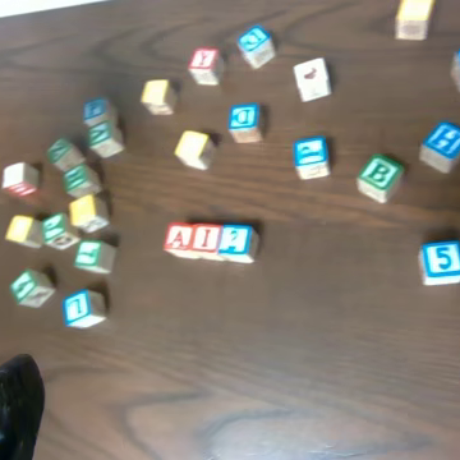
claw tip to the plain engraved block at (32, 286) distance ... 44.0 centimetres.
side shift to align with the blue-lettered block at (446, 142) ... 18.5 centimetres to the right.
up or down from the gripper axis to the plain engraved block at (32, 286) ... Down.
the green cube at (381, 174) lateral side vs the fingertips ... Right.
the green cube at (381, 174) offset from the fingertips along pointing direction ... 29.7 centimetres.
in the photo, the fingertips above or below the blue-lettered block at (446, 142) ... Below.
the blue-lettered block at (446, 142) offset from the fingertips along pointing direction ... 30.1 centimetres.
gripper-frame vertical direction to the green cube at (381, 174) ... Down.
